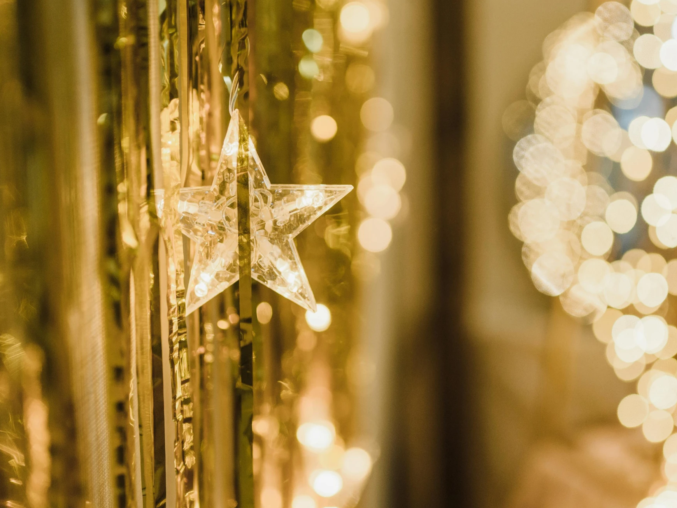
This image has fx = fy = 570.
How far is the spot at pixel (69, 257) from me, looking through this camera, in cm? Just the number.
34.7
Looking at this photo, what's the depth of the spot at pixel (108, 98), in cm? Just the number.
31.2
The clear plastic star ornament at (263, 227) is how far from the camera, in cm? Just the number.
33.0
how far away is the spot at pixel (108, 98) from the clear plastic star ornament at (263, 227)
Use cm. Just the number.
11.0
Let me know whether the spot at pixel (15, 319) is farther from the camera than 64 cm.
No
